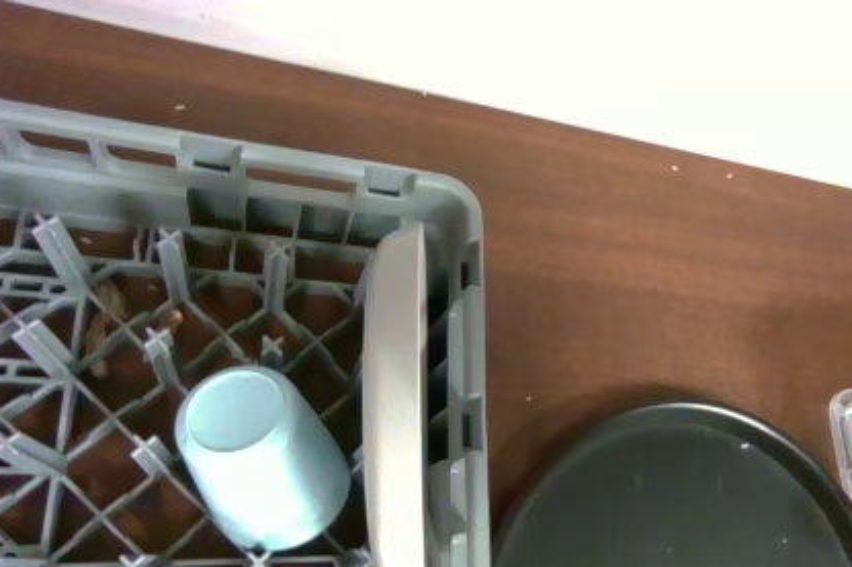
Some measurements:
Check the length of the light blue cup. About 9.7 cm
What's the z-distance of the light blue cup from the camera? About 30.1 cm
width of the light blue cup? About 6.4 cm
